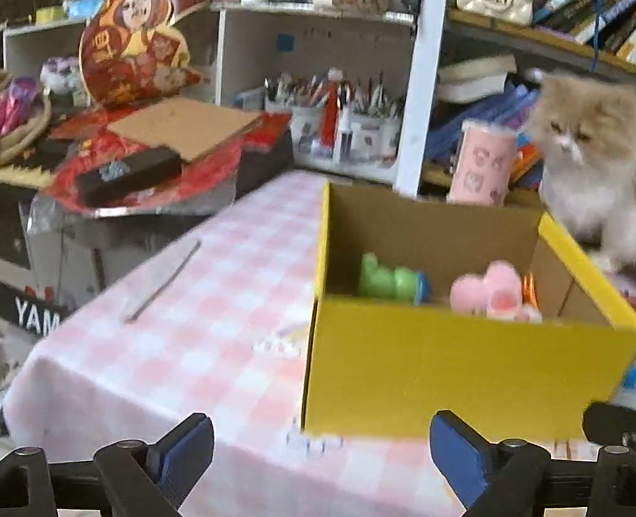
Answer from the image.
dist the point at (223, 367) to the yellow cardboard box at (447, 364), in cm? 19.3
Need the farther of the point at (322, 233) and the point at (539, 281) from the camera. point at (539, 281)
In this picture, how far from the camera is the pink cylinder at (487, 159), in cm? 64.5
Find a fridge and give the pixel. fridge not found
